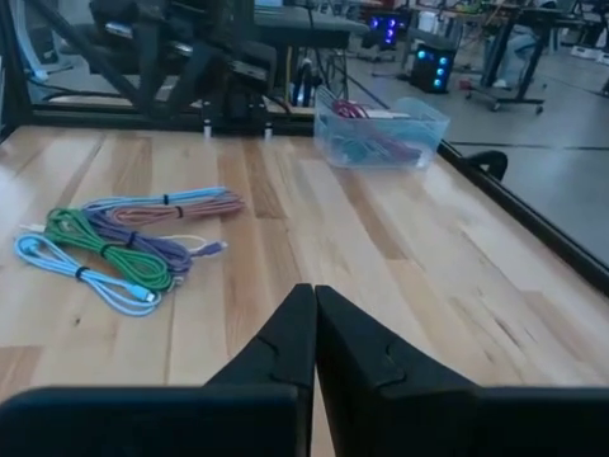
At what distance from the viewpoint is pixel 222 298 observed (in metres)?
0.371

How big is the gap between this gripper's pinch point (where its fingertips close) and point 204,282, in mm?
296

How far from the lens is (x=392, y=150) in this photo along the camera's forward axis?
665 millimetres

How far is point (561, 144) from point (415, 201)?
13.037 feet

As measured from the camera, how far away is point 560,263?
50.1cm

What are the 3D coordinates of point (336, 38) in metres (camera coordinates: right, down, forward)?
(0.085, -0.514, 1.127)

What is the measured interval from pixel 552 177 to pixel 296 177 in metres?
3.196

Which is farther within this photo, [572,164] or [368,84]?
[368,84]

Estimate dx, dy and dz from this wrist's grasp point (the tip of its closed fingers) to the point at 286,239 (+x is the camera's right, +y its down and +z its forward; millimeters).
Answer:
(-24, -7, 358)

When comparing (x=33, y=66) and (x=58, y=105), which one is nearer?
(x=33, y=66)

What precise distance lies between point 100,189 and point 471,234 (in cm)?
47.1

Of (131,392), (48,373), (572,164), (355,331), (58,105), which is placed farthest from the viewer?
(572,164)

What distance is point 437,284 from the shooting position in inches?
17.13

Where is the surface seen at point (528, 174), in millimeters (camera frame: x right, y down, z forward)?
(1652, -400, 3176)

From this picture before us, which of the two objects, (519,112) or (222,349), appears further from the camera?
(519,112)

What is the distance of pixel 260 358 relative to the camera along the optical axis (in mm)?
66

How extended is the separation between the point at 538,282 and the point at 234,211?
0.351 m

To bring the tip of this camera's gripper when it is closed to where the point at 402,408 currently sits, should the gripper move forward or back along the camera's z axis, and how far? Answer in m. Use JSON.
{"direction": "back", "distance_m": 0.058}

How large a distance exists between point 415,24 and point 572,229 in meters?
3.739

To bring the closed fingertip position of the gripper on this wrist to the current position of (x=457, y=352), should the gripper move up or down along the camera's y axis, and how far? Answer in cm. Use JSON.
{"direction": "down", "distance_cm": 8.6}

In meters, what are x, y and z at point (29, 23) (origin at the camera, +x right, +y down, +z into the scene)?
(-0.433, -0.324, 0.616)

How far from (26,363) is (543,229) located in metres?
0.576

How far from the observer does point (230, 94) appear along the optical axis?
2.297 ft

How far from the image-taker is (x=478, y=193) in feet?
2.100

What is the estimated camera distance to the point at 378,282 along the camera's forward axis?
42.5 centimetres

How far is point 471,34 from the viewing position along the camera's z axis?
499.9 cm

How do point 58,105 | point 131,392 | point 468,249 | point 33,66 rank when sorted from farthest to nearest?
point 58,105 > point 33,66 > point 468,249 > point 131,392
